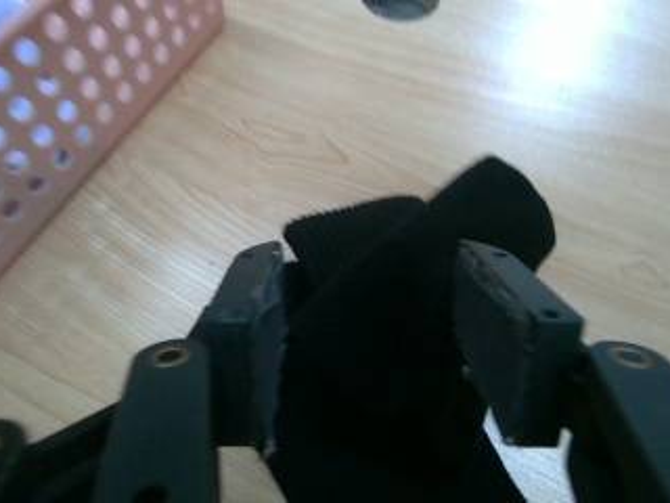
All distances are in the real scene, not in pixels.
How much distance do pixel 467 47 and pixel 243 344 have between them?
255 millimetres

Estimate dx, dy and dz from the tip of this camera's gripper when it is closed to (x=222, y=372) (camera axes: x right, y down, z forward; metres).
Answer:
(-0.026, 0.013, -0.040)

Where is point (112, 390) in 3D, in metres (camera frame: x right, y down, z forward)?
(-0.089, 0.056, 0.180)

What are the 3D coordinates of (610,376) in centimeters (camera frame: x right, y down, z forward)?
(3.7, 1.7, 6.2)

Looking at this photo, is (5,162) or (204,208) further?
(204,208)

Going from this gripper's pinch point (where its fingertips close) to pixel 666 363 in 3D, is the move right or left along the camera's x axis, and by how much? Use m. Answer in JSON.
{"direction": "right", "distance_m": 0.040}

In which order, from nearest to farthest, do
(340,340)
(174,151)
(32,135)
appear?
(340,340)
(32,135)
(174,151)

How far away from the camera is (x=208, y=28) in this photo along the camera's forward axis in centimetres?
25.8

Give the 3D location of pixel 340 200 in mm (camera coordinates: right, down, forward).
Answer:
(2, -25, 220)

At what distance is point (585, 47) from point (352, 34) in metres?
0.138

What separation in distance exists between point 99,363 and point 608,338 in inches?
8.37

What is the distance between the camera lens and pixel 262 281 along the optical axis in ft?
0.285

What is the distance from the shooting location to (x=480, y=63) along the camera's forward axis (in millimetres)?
262

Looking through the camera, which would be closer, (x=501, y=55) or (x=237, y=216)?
(x=237, y=216)

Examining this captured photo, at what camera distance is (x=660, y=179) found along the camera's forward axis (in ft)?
0.753

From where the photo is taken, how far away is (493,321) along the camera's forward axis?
83 millimetres

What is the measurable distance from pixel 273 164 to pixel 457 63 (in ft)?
0.408

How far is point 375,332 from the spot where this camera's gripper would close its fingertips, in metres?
0.051

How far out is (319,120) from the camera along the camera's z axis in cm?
24.2

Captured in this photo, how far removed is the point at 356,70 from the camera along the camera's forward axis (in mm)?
259

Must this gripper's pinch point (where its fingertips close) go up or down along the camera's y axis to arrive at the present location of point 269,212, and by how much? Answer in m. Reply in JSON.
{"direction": "up", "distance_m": 0.025}

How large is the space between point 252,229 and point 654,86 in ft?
0.779

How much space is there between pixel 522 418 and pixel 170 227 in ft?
0.590

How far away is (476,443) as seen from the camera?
0.157 metres

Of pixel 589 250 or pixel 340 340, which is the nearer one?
pixel 340 340

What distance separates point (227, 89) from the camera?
0.251 meters

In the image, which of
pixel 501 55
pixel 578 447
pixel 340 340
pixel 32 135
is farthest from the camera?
pixel 501 55
